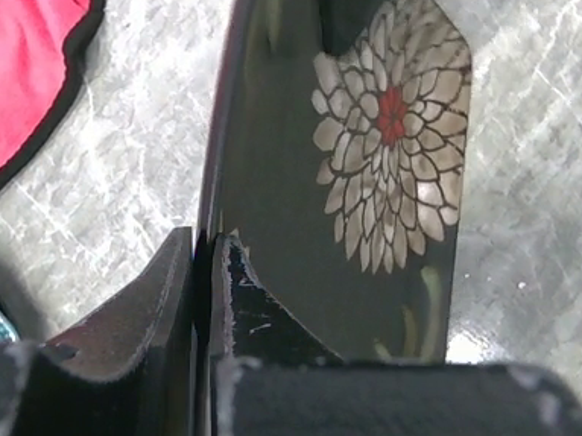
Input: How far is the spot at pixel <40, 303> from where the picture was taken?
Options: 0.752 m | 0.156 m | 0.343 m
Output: 0.343 m
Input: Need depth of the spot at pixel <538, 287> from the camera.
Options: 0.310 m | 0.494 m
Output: 0.310 m
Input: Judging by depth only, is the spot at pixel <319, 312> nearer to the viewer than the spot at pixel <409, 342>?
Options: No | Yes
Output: Yes
